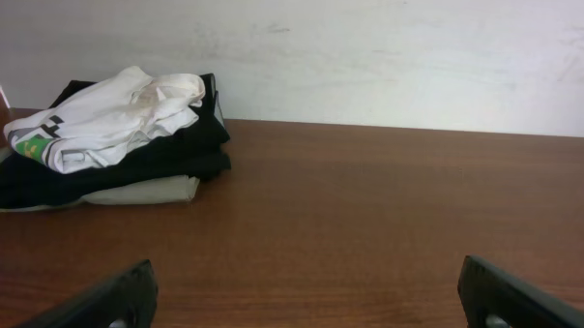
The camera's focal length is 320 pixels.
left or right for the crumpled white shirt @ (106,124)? left
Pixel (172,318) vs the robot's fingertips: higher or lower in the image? lower
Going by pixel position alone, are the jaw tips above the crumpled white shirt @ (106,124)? no
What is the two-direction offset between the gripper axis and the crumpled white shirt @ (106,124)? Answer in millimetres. left by 274 mm, then down by 65 mm
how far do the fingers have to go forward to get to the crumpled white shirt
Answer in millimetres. 328 mm
